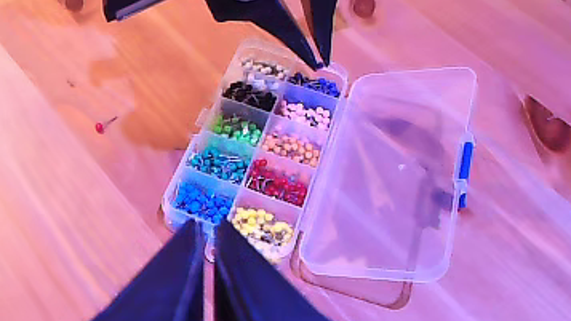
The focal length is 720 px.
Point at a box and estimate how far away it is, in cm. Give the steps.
Position in the image: (375, 214)
Endpoints: (185, 150), (467, 187)
Size in the image = sqrt((467 - 185)**2 + (187 - 150)**2) = 284 px
Actual size ~ 13.4 cm
Depth = focal length * actual size / size in the image = 720 * 13.4 / 284 = 34.0 cm
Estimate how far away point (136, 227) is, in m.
0.347
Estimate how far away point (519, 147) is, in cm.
39.6
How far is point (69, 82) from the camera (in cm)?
40.5
